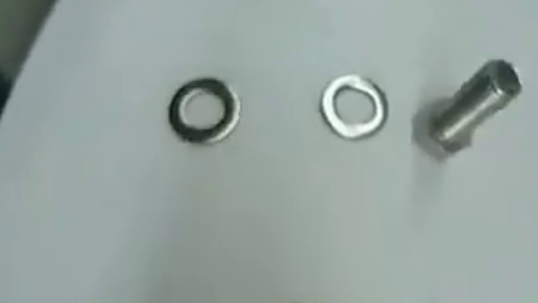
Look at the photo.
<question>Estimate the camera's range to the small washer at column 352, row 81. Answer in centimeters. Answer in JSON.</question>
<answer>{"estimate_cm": 19.7}</answer>
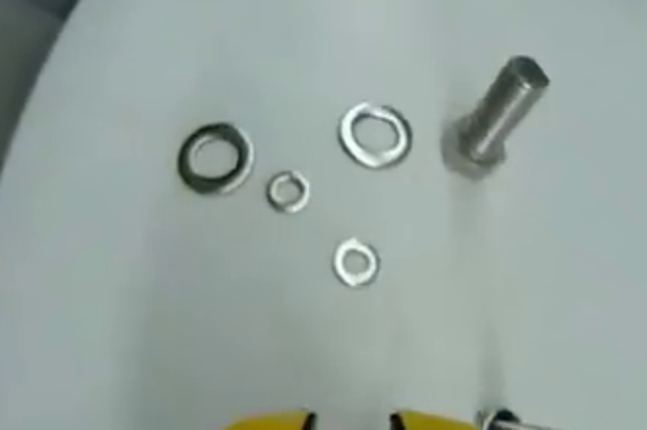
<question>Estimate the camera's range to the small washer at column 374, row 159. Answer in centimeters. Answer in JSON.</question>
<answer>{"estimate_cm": 19.0}</answer>
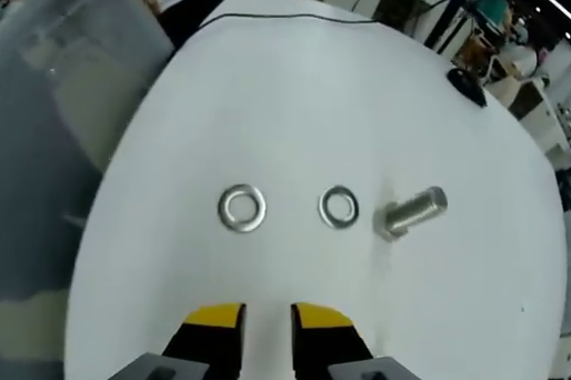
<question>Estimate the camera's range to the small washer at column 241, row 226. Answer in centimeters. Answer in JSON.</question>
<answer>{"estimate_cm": 17.0}</answer>
